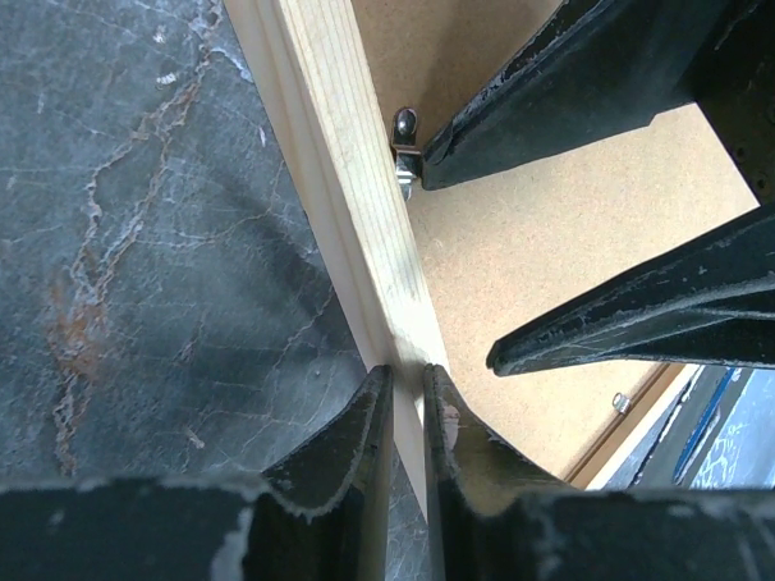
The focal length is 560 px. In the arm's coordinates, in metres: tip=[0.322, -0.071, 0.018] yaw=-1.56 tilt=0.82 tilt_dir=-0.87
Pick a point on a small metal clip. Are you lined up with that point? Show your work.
Small metal clip: at (406, 120)
Spot straight below the gripper: (371, 357)
Offset right in the image ≈ 0.007 m
Offset up in the image ≈ 0.065 m
Image right, in the arm's axes = (cos(yaw), sin(yaw)) = (cos(-1.56), sin(-1.56)) = (0.011, -1.000)
Image up, in the arm's axes = (-sin(yaw), cos(yaw)) = (1.000, 0.011)
Move = offset right × image right + offset up × image up = 0.007 × (0.011, -1.000) + 0.065 × (1.000, 0.011) = (0.065, -0.006) m
Target = tip + move = (0.322, -0.071) + (0.065, -0.006) = (0.387, -0.077) m
Length of the move = √(0.065² + (-0.006)²) = 0.065 m
Lined up (within 0.02 m)? 0.065 ≥ 0.02, so no
